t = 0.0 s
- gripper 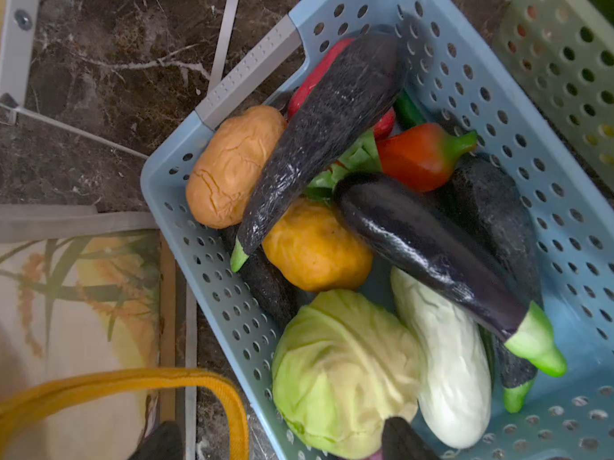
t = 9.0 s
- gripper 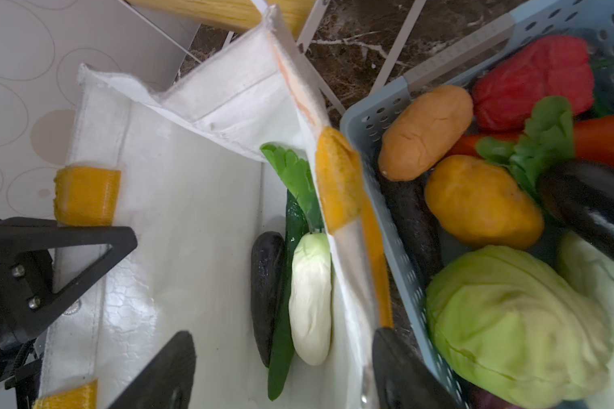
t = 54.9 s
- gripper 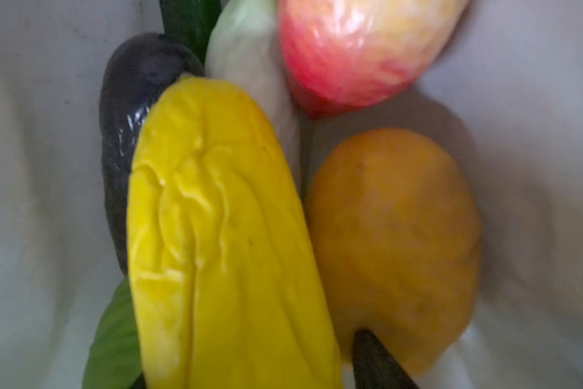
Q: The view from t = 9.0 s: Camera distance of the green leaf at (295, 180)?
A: The green leaf at (295, 180) sits about 25.5 centimetres away.
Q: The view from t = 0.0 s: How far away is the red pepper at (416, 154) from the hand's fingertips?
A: Close to 17.4 centimetres.
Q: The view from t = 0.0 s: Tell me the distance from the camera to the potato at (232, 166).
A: 19.8 centimetres, roughly.
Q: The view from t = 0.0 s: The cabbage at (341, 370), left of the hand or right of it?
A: It's right for the cabbage at (341, 370).
